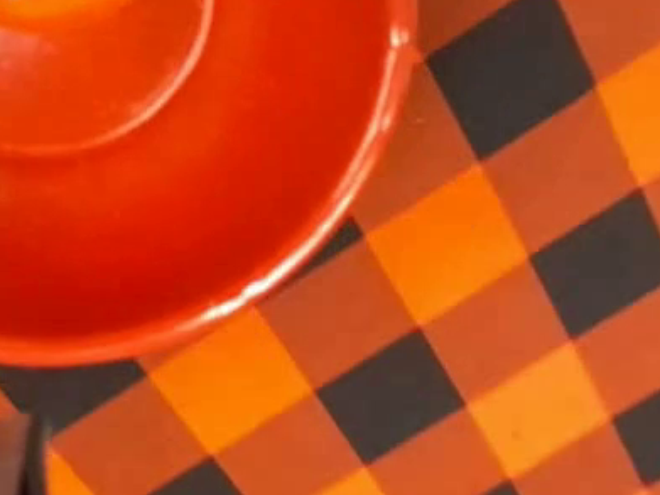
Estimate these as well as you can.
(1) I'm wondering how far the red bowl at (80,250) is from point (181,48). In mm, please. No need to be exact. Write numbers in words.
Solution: Sixty-one millimetres.
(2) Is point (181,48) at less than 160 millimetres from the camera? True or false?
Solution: False.
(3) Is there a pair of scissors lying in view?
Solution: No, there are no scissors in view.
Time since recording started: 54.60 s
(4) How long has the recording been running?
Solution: The recording has been running for 54.60 s.
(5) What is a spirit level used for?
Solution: A spirit level is used to check whether a surface is perfectly horizontal or vertical.
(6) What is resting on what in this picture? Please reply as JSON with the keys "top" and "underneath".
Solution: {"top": "red round dish", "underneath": "checked cloth"}
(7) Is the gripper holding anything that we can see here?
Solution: No, nothing can be seen held in the gripper in this view.
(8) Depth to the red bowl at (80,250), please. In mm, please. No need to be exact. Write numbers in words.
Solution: Three hundred thirty millimetres.
